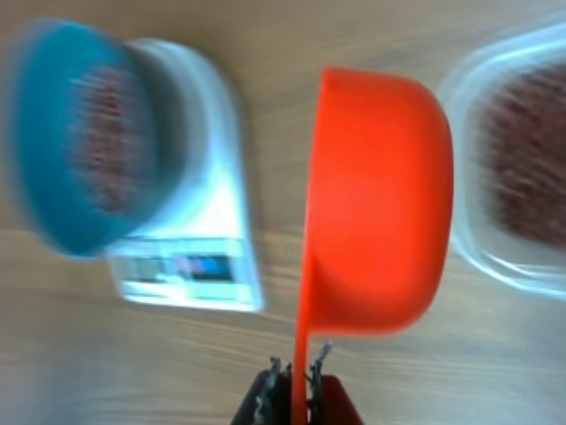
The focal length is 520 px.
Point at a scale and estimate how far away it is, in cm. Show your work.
Pixel: (181, 262)
Edge pixels: (183, 305), (201, 55)
Size in the image = sqrt((201 - 183)^2 + (305 - 55)^2) = 251 px
Actual size: about 20.8 cm
Distance from the camera = focal length * actual size / size in the image = 520 * 20.8 / 251 = 43.1 cm
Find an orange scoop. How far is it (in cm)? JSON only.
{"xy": [377, 220], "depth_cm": 9.7}
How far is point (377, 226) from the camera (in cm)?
9.7
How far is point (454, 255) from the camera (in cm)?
32.9
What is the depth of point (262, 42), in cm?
38.7
